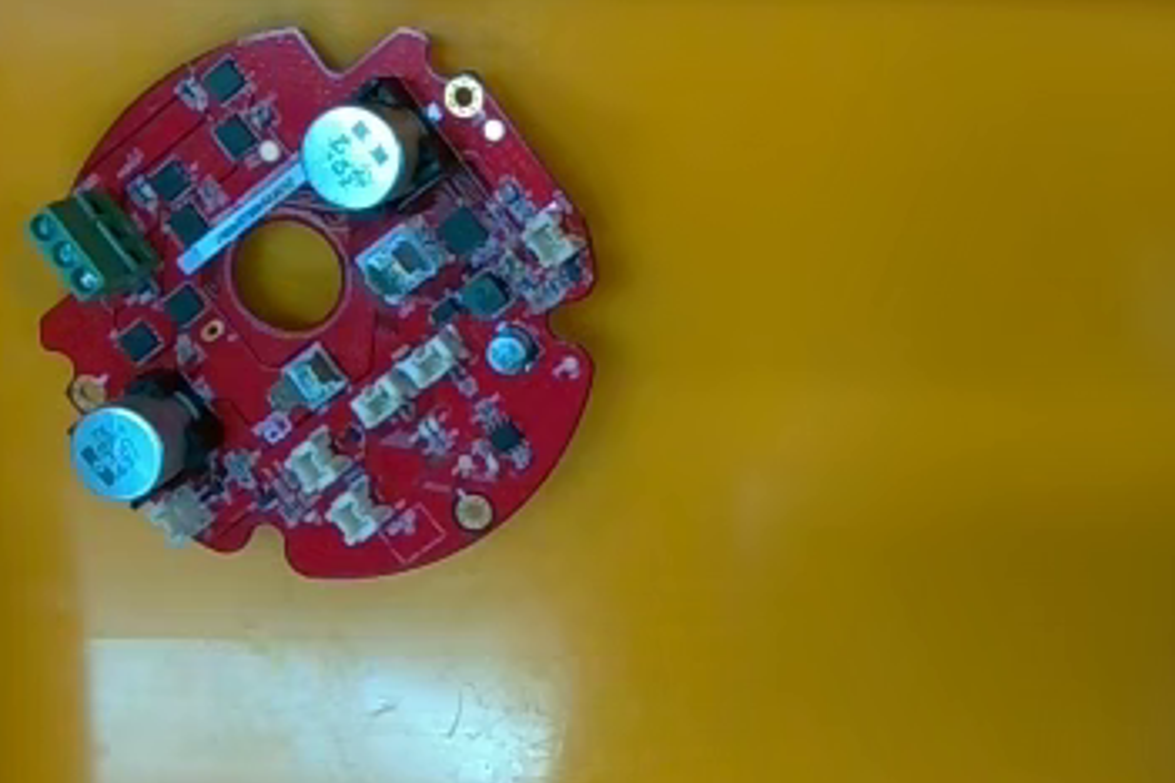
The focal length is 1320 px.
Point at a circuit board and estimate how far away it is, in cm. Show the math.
Pixel: (309, 306)
Endpoints: (312, 48), (312, 573)
Apparent span = 573 − 48 = 525 px
Physical span ≈ 8.8 cm
Depth = focal length × physical span / apparent span = 1320 × 8.8 / 525 = 22.1 cm
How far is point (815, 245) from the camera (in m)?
0.224
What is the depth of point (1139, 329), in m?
0.230
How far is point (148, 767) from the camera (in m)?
0.257
